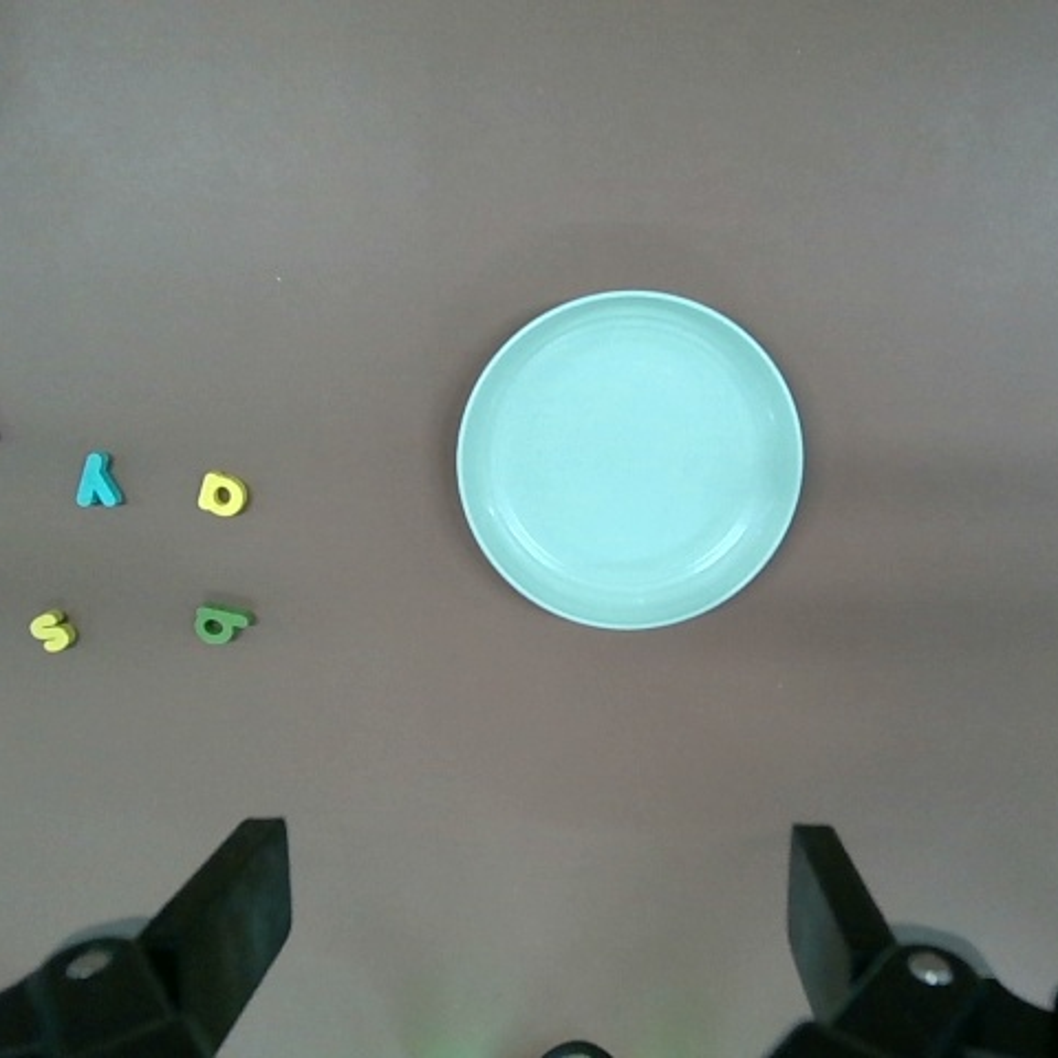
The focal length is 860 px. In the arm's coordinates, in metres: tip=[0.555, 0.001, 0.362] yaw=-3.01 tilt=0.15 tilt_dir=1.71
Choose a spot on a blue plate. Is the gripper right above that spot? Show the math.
Blue plate: pixel (629, 461)
Going straight down, the gripper lands at: (576, 474)
Gap right in the image ~ 0.031 m
Gap up in the image ~ 0.007 m
Image right, in the arm's axes = (cos(yaw), sin(yaw)) = (cos(-3.01), sin(-3.01)) = (-0.991, -0.131)
Image up, in the arm's axes = (-sin(yaw), cos(yaw)) = (0.131, -0.991)
Move = gap right * image right + gap up * image up = 0.031 * (-0.991, -0.131) + 0.007 * (0.131, -0.991) = (-0.030, -0.011) m
Goal = tip + move = (0.555, 0.001) + (-0.030, -0.011) = (0.525, -0.010) m
Length of the move = sqrt((-0.030)**2 + (-0.011)**2) = 0.032 m
Lined up (within 0.02 m)? 0.032 >= 0.02, so no
